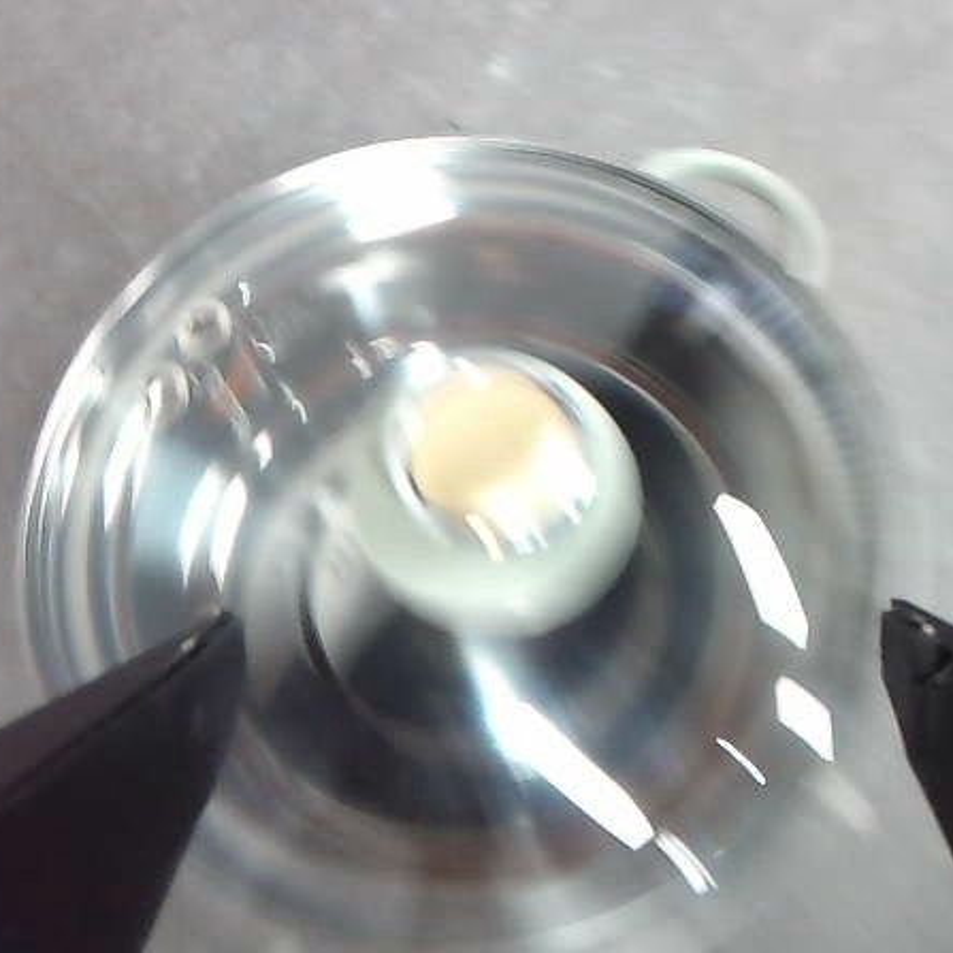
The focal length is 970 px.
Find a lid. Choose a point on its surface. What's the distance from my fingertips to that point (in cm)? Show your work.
Where the fingertips would meet: pixel (563, 638), depth: about 13.3 cm
Lid: pixel (502, 440), depth: about 22.1 cm
Forward = object depth - fingertip depth = 22.1 - 13.3 = 8.8 cm
Right of the fingertips: about -1.4 cm
Down from the fingertips: about -2.7 cm
Total distance = sqrt(forward^2 + right^2 + down^2) = sqrt(8.8^2 + (-1.4)^2 + (-2.7)^2) = 9.3 cm
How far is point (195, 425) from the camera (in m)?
0.296
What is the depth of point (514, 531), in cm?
22.0
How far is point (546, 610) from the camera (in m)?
0.239
